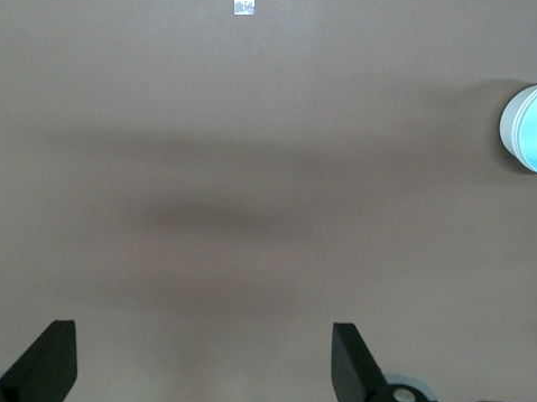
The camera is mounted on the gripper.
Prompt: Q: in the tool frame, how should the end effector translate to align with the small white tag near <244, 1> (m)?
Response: right by 0.024 / up by 0.229

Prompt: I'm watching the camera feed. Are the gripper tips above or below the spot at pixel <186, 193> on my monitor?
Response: below

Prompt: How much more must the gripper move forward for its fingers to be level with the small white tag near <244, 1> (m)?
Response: 0.377

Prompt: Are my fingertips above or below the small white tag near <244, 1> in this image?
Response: below

